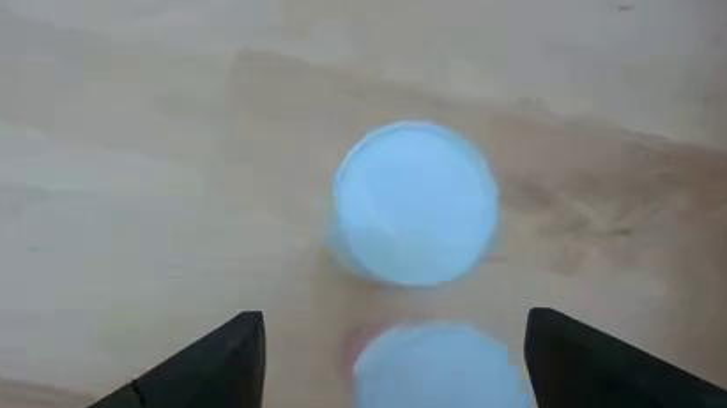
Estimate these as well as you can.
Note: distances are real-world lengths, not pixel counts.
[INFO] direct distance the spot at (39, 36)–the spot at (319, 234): 91 millimeters
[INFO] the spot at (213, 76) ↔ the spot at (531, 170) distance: 90 millimeters
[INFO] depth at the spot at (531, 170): 160 millimeters
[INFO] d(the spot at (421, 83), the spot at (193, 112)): 62 millimeters
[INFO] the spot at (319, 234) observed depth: 151 millimeters
